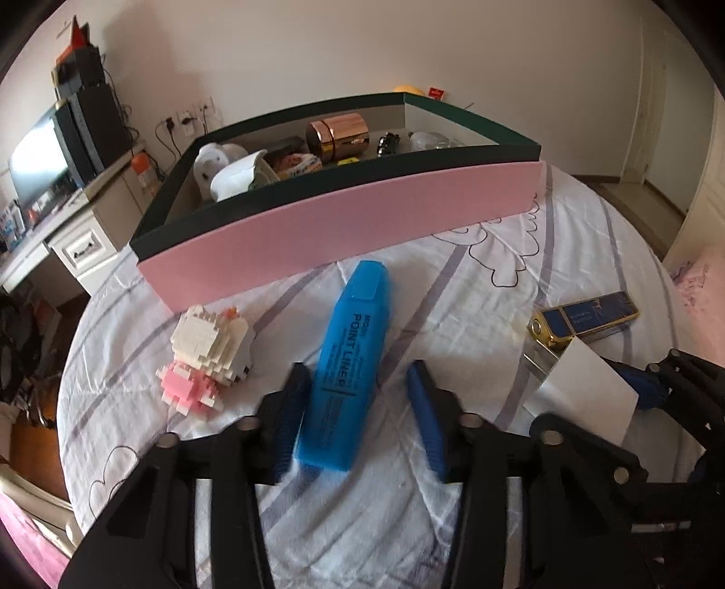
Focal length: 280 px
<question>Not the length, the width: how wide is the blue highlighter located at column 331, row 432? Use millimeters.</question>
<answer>Approx. 24 mm</answer>
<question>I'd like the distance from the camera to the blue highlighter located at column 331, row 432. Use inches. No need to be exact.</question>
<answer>Approx. 4 in</answer>
